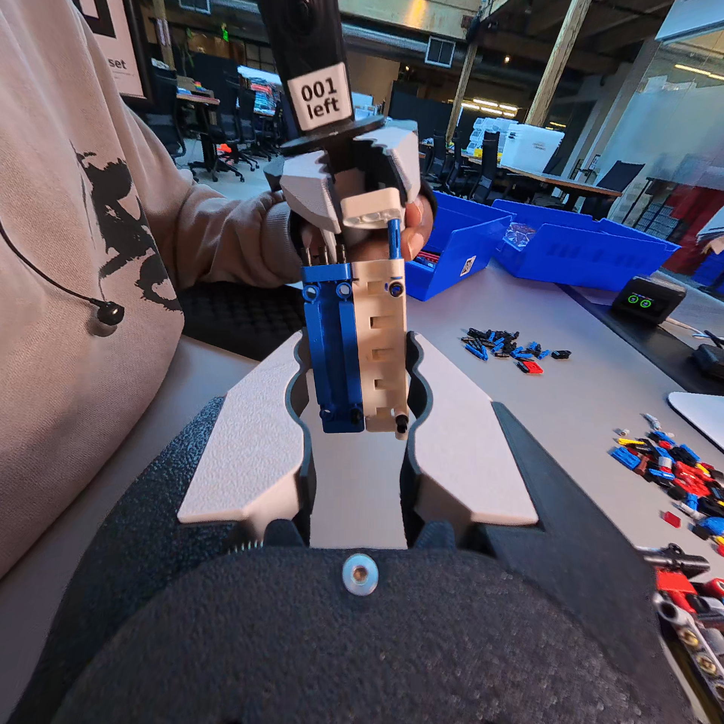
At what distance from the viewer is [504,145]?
3.875 meters

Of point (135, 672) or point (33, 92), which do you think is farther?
point (33, 92)

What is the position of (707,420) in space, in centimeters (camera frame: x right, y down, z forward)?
(35.3, 6.0, 31.0)

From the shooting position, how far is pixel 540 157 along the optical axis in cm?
371.0

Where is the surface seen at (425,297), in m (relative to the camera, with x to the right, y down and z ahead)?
(0.090, -0.091, 0.429)

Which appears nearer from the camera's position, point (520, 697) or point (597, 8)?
point (520, 697)

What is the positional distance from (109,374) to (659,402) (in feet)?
1.657

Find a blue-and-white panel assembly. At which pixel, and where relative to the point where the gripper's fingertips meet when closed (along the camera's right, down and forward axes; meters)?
(376, 352), offset (0.006, 0.010, -0.015)

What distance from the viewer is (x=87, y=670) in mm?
41

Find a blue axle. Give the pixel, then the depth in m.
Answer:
[393, 243], 0.124 m

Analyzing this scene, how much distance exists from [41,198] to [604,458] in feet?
1.401

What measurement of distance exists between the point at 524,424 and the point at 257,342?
25.1cm

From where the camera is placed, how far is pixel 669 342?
18.05 inches

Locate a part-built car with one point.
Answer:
(689, 595)

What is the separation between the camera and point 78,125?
0.702 ft

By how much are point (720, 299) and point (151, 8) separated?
9.145 meters

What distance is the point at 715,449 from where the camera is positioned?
283 millimetres

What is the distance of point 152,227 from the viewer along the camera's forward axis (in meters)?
0.291

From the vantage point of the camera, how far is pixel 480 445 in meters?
0.077

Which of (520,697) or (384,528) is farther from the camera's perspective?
(384,528)
